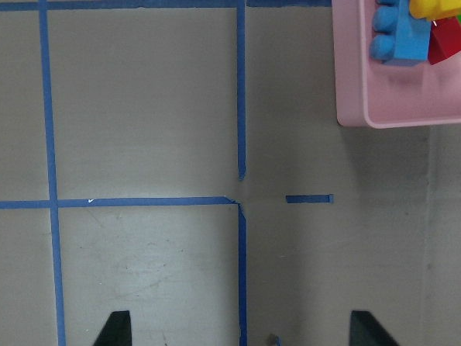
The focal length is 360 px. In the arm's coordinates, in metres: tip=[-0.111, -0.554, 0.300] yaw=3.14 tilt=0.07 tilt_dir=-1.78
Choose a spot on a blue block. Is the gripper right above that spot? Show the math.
Blue block: at (401, 43)
Going straight down, the gripper lands at: (223, 222)
Error right in the picture ≈ 0.207 m
Error up in the picture ≈ 0.206 m
Picture right, in the arm's axes = (cos(yaw), sin(yaw)) = (cos(3.14), sin(3.14)) = (-1.000, 0.002)
Picture up, in the arm's axes = (-sin(yaw), cos(yaw)) = (-0.002, -1.000)
Move = error right · picture right + error up · picture up = 0.207 · (-1.000, 0.002) + 0.206 · (-0.002, -1.000) = (-0.207, -0.206) m
New position = tip + move = (-0.111, -0.554) + (-0.207, -0.206) = (-0.318, -0.760) m
Distance to move = √((-0.207)² + (-0.206)²) = 0.292 m
Lined up (within 0.02 m)? 0.292 ≥ 0.02, so no
